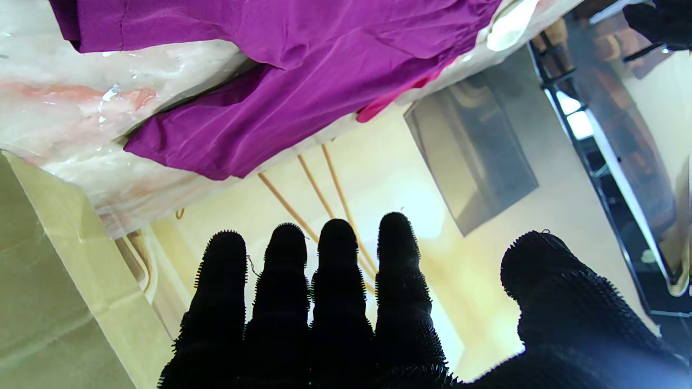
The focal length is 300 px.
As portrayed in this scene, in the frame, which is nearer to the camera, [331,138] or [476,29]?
[476,29]

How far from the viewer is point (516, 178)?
0.891 meters

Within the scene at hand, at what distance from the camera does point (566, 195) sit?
0.953 meters

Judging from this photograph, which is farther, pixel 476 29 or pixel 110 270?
pixel 476 29

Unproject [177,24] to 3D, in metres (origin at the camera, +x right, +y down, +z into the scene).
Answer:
(-0.069, -0.073, 0.122)

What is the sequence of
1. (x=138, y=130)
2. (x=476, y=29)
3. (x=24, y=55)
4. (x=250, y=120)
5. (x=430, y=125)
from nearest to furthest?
(x=24, y=55) → (x=138, y=130) → (x=250, y=120) → (x=476, y=29) → (x=430, y=125)

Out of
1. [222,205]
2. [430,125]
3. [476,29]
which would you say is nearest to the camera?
[476,29]

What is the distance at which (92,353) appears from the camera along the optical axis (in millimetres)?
169

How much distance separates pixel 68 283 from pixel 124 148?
10.8 cm

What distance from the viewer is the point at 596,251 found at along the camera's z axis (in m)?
0.965

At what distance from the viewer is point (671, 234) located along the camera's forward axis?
1.324 m

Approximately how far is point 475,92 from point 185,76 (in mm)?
868

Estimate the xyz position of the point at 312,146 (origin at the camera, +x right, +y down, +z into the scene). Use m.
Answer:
(-0.065, -0.114, 0.657)

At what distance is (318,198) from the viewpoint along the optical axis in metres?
0.675

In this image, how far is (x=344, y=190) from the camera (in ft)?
2.293

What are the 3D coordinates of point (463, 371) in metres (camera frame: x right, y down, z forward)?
(0.290, 0.414, 0.702)

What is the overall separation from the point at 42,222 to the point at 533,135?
3.672 ft

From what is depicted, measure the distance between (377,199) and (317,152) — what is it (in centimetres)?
18.5

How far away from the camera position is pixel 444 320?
2.329ft

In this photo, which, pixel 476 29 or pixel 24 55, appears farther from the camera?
pixel 476 29

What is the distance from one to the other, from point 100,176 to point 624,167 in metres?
1.783

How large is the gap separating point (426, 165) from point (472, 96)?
0.903 feet

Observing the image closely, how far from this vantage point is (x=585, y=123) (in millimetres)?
1248
